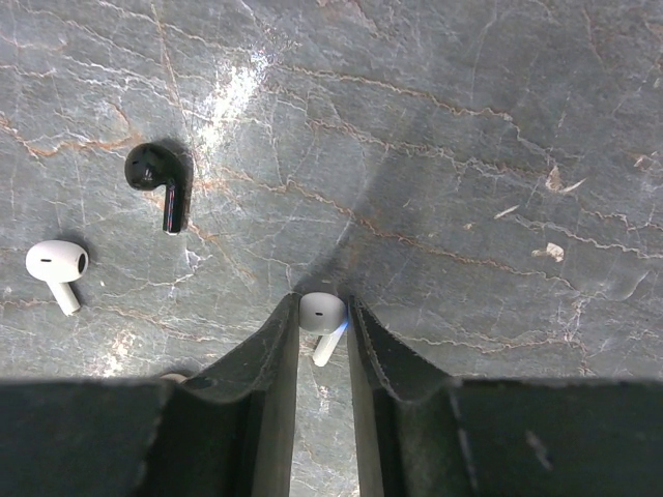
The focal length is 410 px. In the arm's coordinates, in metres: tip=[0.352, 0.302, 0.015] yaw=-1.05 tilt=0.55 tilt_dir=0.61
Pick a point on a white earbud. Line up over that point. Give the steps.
White earbud: pixel (323, 316)
Going straight down, the gripper lands at: (324, 305)
Error right in the image ~ 0.001 m
Error up in the image ~ -0.003 m
Image right, in the arm's axes = (cos(yaw), sin(yaw)) = (cos(-1.05), sin(-1.05)) = (0.498, -0.867)
Image up, in the arm's axes = (-sin(yaw), cos(yaw)) = (0.867, 0.498)
Move = error right * image right + error up * image up = 0.001 * (0.498, -0.867) + (-0.003) * (0.867, 0.498) = (-0.002, -0.002) m
New position = tip + move = (0.352, 0.302) + (-0.002, -0.002) = (0.350, 0.300) m
Length of the move = sqrt((-0.002)**2 + (-0.002)**2) = 0.003 m
Lined up to begin with (within 0.02 m)? 0.003 < 0.02, so yes
